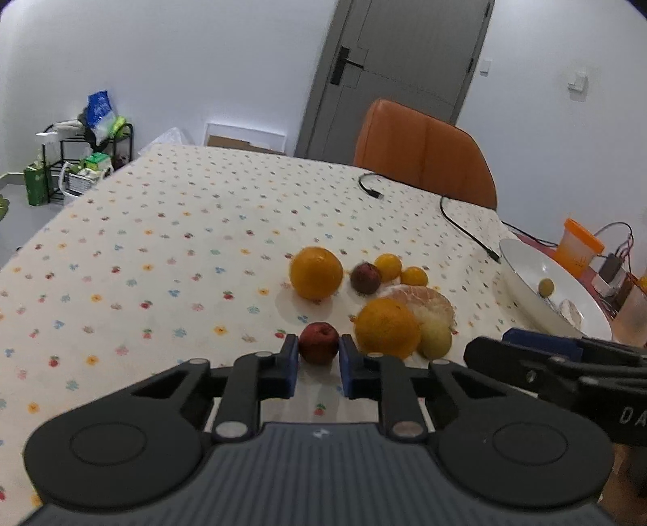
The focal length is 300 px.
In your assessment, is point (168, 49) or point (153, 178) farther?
point (168, 49)

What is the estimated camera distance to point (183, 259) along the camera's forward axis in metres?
0.213

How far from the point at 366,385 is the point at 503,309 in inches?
10.03

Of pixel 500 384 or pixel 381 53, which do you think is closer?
pixel 500 384

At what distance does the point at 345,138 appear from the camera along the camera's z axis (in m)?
1.577

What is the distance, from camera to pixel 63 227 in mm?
195

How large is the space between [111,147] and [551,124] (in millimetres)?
2161

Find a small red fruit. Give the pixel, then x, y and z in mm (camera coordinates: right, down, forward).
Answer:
(319, 342), at (-1, 35, 146)

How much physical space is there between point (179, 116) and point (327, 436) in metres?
1.789

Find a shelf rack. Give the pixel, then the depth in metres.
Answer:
[81, 162], 1.137 metres

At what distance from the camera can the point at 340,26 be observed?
1.192 metres

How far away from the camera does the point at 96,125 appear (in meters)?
1.129

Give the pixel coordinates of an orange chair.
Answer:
[425, 153]

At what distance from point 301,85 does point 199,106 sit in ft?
1.873

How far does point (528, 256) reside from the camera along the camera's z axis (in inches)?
14.40

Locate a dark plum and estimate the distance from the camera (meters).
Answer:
[364,278], 0.232 meters

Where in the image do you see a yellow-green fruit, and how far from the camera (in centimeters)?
[435, 342], 18.9 centimeters

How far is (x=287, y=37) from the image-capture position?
4.010ft

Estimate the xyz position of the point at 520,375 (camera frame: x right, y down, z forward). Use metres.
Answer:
(0.083, 0.044, 0.100)

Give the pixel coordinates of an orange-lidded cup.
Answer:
[576,250]

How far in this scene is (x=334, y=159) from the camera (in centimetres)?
164.4

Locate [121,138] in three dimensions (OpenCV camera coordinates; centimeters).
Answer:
(-111.5, -73.6, 129.8)

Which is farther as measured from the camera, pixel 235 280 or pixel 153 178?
pixel 153 178
